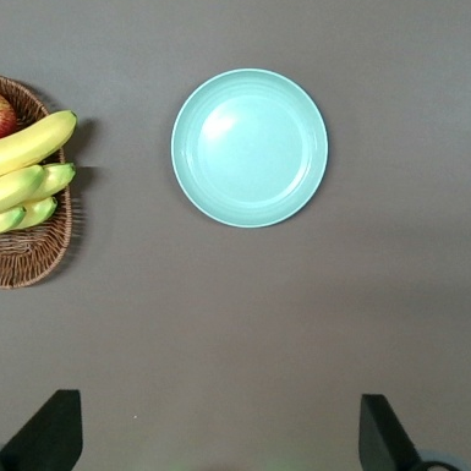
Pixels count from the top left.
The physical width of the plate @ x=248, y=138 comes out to 19.7 cm.
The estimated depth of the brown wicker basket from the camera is 65.3 cm.
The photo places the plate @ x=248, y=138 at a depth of 61.9 cm.
